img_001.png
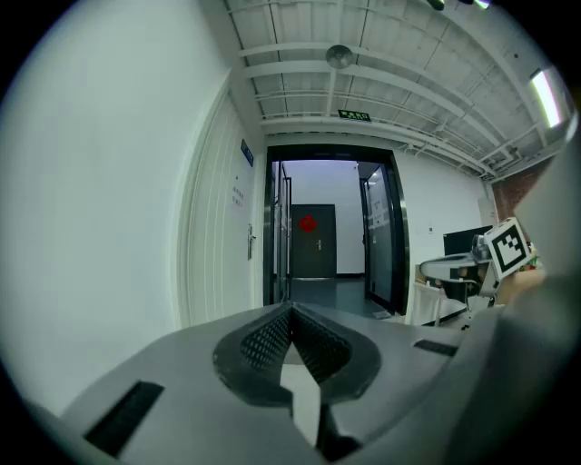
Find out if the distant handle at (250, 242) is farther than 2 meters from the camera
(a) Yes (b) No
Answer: b
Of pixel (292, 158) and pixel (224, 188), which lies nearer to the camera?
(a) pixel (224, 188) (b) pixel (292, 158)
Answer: a
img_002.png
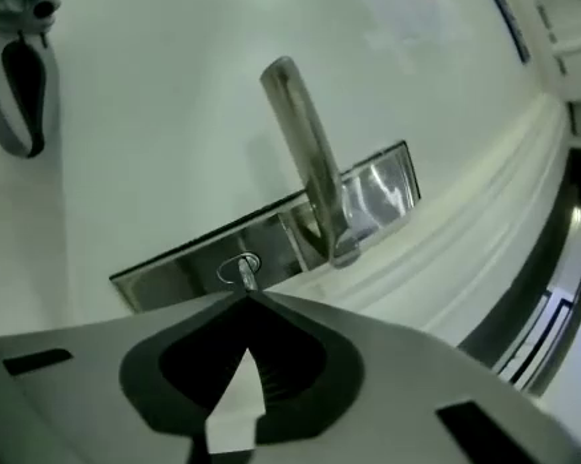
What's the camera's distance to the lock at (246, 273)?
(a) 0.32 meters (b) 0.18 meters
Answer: b
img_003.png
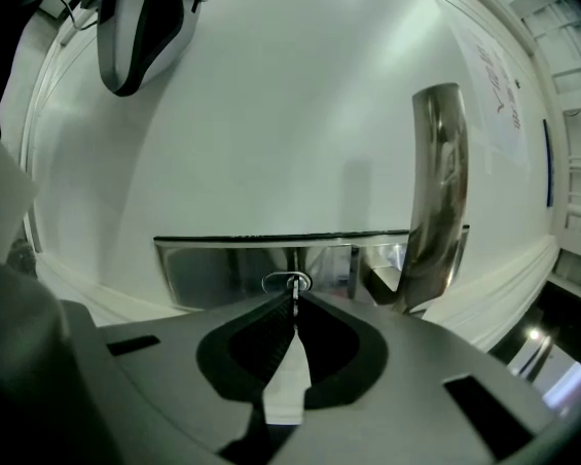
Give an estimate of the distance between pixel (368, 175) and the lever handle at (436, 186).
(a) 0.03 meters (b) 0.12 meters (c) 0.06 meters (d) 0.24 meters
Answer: c
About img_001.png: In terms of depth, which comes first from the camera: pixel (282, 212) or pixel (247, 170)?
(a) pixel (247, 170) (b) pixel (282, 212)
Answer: a
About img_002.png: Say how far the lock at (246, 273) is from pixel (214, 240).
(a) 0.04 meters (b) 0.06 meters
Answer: a
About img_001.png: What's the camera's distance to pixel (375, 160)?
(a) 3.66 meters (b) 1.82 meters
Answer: b
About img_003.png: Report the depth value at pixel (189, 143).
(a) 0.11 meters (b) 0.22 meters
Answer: a
